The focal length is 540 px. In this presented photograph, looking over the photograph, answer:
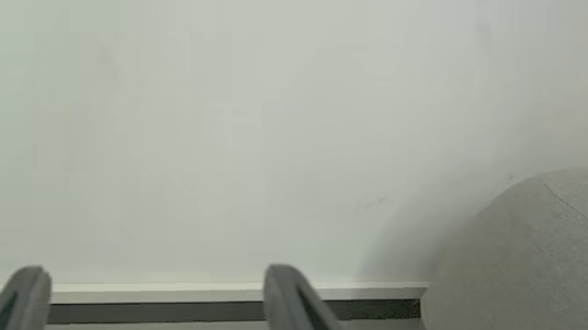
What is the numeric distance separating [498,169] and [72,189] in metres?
0.576

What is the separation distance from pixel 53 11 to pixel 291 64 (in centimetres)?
26.7

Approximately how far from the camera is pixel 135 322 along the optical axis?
738 millimetres

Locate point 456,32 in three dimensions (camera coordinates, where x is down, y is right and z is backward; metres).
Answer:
(-0.147, 0.177, -0.704)

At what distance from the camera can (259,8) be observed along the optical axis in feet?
1.975

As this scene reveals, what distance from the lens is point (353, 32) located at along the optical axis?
656 mm

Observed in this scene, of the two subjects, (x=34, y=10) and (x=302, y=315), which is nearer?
(x=302, y=315)

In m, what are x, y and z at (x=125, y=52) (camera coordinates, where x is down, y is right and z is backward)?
(-0.122, -0.176, -0.566)

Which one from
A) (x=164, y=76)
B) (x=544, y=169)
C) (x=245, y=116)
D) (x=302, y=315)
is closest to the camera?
(x=302, y=315)

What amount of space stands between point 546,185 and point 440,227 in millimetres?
211

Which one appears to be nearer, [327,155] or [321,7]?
[321,7]

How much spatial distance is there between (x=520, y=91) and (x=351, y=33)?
0.252 meters

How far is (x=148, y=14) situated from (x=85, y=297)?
1.242 feet

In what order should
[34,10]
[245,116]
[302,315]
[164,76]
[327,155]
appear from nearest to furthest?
[302,315] → [34,10] → [164,76] → [245,116] → [327,155]

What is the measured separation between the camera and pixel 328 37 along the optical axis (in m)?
0.648

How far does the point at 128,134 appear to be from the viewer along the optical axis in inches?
23.96

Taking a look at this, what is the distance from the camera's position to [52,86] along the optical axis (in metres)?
0.550

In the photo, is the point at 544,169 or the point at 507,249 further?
the point at 544,169

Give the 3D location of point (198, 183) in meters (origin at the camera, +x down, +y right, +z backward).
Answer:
(0.022, -0.117, -0.674)

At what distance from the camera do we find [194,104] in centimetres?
62.3

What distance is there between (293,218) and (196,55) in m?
0.268

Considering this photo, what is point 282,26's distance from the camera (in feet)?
2.038

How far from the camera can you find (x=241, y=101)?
25.35 inches
